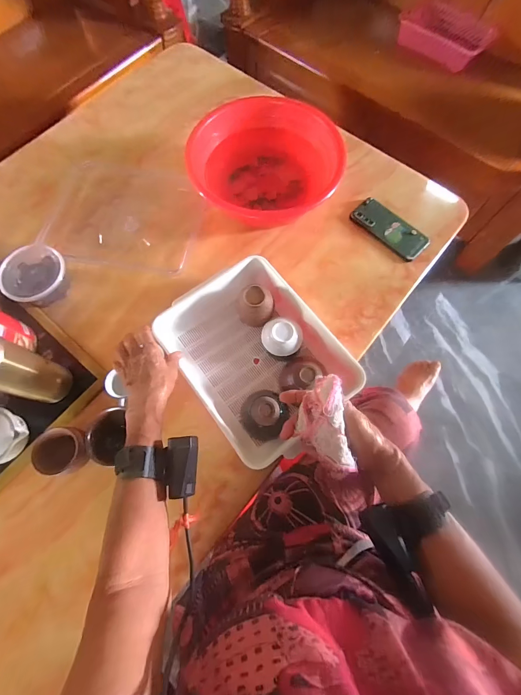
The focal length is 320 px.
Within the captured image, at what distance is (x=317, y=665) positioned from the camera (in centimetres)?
22.3

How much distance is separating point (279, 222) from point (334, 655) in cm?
66.7

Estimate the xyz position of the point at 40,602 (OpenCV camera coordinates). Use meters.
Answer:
(-0.313, 0.362, 0.459)

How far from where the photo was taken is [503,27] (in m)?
1.269

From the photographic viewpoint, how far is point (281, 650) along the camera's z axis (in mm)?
236

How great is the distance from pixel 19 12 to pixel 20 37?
0.251 ft

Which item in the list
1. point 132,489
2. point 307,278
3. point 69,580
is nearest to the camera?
point 132,489

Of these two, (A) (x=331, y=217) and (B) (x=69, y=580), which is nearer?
(B) (x=69, y=580)

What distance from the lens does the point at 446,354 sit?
4.329ft

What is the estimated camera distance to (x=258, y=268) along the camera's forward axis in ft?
2.053

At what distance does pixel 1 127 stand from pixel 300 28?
1312 mm

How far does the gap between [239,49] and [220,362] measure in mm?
1417

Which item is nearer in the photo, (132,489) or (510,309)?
(132,489)

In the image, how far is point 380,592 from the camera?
13.44 inches

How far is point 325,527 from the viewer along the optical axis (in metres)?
0.422

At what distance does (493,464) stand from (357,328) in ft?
3.384

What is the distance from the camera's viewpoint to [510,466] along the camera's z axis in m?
1.228

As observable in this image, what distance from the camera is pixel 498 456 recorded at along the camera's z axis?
4.019 ft

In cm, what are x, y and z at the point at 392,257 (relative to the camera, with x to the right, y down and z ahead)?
(27.6, -18.8, 67.4)

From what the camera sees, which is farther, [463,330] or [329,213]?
[463,330]

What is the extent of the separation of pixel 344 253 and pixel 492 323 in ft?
4.405

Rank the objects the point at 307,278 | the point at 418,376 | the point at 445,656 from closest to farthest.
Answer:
the point at 445,656, the point at 307,278, the point at 418,376

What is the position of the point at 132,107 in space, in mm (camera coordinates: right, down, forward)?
(-318, -596, 804)
